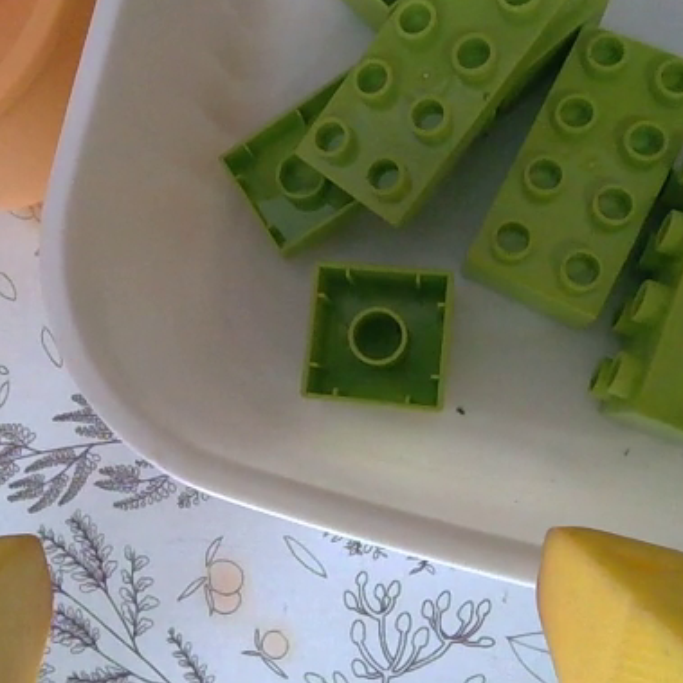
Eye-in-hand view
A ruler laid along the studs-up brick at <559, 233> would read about six centimetres.
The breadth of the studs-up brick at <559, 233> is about three centimetres.
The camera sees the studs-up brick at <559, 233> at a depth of sixteen centimetres.
